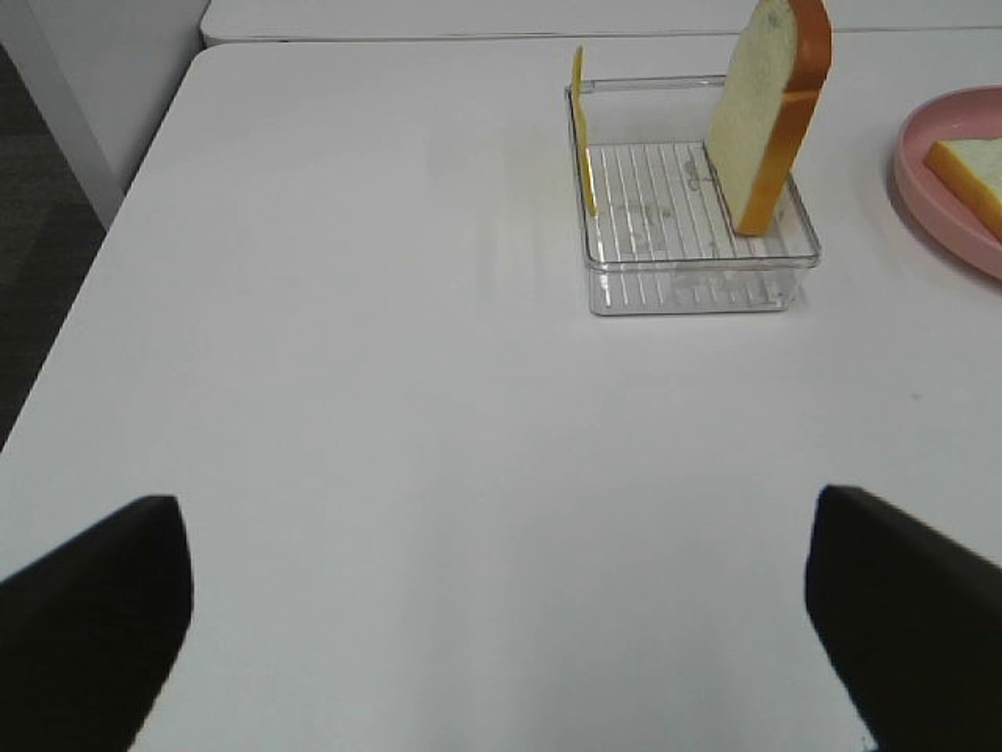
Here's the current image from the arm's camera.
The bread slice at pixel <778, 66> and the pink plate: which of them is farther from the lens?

pink plate

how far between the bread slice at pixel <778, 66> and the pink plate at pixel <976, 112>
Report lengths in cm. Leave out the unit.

22.8

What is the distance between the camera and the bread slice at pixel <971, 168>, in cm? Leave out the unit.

52.1

